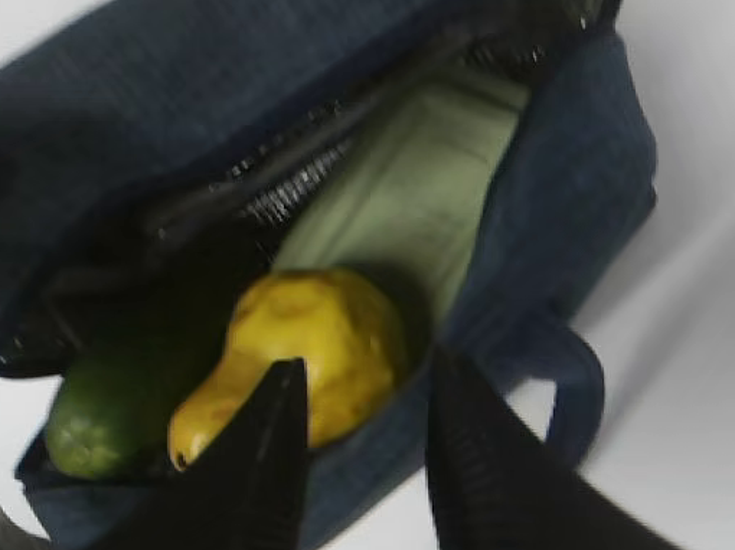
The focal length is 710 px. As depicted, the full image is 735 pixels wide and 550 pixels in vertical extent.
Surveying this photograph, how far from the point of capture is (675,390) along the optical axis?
0.31 metres

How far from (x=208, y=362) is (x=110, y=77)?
11.0cm

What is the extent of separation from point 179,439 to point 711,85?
0.928 feet

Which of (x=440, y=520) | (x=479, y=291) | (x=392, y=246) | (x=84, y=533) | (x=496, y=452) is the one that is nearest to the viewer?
(x=496, y=452)

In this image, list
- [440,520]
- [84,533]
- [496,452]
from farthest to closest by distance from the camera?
[84,533]
[440,520]
[496,452]

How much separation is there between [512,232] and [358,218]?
5.23 inches

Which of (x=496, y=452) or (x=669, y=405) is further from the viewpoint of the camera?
(x=669, y=405)

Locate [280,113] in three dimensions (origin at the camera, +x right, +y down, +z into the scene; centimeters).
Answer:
(-2.2, -4.1, 17.7)

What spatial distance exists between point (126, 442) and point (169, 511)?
0.15 meters

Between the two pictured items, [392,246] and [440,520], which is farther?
[392,246]

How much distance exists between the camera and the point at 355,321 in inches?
9.15

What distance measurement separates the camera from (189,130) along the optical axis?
0.18 meters

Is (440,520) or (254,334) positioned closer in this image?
(440,520)

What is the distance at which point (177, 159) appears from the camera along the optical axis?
0.19 m

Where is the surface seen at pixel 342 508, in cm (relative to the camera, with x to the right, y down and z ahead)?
(-0.6, 5.9, 18.0)

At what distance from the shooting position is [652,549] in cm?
6.8

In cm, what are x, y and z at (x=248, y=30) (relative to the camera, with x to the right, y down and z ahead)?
(-2.9, -6.0, 17.3)

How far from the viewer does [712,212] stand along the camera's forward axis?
0.32 metres

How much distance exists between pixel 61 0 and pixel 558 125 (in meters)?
0.44

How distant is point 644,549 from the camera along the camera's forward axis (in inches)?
2.67

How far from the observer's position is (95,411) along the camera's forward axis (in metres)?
0.21

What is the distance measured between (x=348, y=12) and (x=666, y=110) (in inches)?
8.71

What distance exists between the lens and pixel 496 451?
87 millimetres
